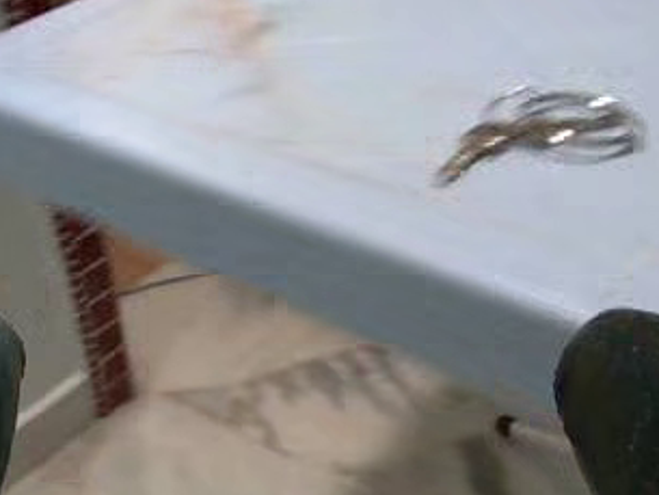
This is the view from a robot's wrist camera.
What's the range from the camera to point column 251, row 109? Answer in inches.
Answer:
The camera is 13.6 inches from point column 251, row 109.
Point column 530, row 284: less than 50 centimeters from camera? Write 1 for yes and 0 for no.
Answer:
1
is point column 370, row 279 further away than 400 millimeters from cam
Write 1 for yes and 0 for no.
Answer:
0
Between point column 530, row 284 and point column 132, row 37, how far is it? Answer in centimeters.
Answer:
It comes to 24.0 centimeters.
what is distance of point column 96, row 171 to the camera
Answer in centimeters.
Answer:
About 34.6 centimeters.
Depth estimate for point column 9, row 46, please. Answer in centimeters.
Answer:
Close to 40.4 centimeters.
